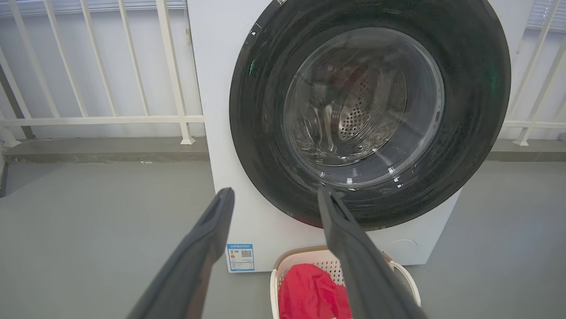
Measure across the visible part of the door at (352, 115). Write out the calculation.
True size ≈ 45.8 cm
Edge pixels: (229, 115), (505, 115)
Size in pixels = 505 − 229 = 276 px
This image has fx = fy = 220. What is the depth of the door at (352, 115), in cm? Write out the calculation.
Distance = focal length × true size / size in pixels = 220 × 45.8 / 276 = 36.5 cm
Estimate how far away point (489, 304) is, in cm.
52.1
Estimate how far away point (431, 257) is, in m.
0.65
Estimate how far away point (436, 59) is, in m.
0.34
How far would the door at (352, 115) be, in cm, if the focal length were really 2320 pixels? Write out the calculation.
Distance = focal length × true size / size in pixels = 2320 × 45.8 / 276 = 385.0 cm
